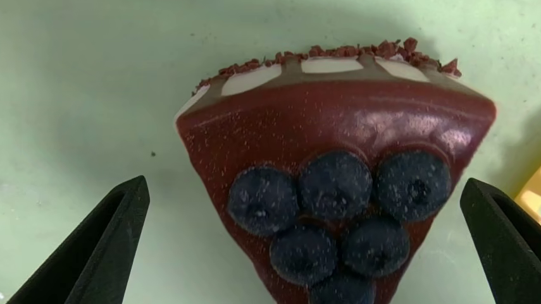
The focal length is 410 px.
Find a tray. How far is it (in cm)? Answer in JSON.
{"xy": [18, 105], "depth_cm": 13.3}
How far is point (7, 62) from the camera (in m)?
0.128
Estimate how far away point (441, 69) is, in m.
0.121
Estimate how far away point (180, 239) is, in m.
0.149
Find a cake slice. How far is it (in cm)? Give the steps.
Location: (334, 201)
Endpoints: (182, 107), (421, 243)
Size in the image = √((421 - 182)² + (243 - 107)²) = 275 px
Physical size ≈ 6.4 cm
Depth = focal length × physical size / size in the image = 410 × 6.4 / 275 = 9.5 cm
